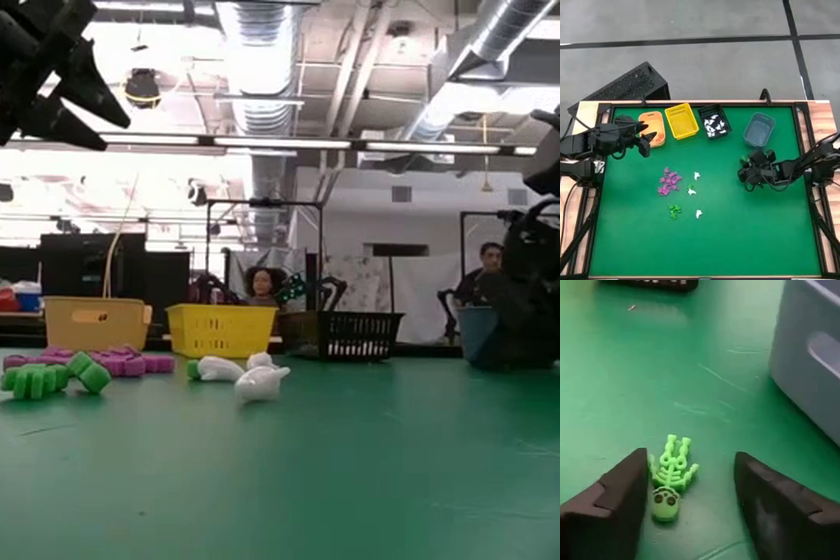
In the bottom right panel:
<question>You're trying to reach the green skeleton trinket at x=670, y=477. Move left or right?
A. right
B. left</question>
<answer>B</answer>
